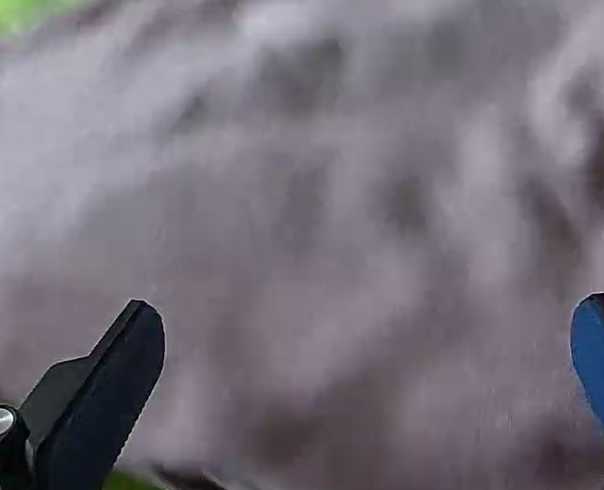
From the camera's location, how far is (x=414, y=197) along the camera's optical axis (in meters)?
0.177

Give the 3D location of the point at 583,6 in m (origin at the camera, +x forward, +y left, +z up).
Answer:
(0.170, -0.101, 0.084)

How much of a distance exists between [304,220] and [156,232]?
5.7cm

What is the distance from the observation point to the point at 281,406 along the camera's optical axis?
14.8 cm

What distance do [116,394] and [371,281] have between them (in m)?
0.089

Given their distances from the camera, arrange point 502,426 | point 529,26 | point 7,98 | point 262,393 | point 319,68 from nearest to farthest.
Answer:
point 502,426 < point 262,393 < point 529,26 < point 319,68 < point 7,98

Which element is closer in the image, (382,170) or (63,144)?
(382,170)

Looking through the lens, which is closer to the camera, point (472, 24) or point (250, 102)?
point (472, 24)

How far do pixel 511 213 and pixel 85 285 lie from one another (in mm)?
149

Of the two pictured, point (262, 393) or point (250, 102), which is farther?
point (250, 102)

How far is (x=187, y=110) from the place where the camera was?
240 mm

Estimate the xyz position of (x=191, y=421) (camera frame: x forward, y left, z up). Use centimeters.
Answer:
(15.2, 3.2, -5.0)

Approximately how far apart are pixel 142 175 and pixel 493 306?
0.148m

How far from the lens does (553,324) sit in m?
0.136

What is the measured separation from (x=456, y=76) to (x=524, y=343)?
0.107 metres

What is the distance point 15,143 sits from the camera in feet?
0.904

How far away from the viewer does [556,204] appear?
15.4 centimetres

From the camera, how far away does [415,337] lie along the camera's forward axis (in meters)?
0.149

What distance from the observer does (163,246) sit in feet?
0.648

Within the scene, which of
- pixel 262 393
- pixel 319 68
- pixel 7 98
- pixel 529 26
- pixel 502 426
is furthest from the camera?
pixel 7 98

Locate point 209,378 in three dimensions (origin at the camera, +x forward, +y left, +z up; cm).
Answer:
(16.0, 2.7, -3.9)

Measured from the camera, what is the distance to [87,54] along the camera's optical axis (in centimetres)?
30.9

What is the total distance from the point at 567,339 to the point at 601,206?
0.043 meters
